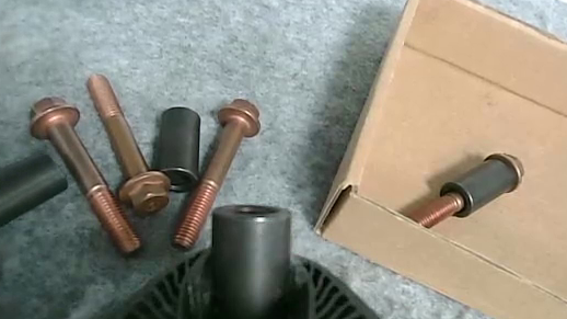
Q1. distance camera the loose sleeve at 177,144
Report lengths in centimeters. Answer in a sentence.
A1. Looking through the camera, the loose sleeve at 177,144 is about 20.2 cm away.

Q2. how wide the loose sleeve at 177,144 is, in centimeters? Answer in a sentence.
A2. The physical width of the loose sleeve at 177,144 comes out to 1.9 cm.

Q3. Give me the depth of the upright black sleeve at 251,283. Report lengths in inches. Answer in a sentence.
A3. Along the camera's viewing axis, the upright black sleeve at 251,283 is 4.5 in out.

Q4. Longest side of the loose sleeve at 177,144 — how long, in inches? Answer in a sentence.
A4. Based on the photo, the length of the loose sleeve at 177,144 is estimated at 1.4 in.

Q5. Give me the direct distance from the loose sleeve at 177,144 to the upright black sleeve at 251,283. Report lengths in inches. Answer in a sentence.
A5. The real-world distance between the loose sleeve at 177,144 and the upright black sleeve at 251,283 is approximately 4.0 in.

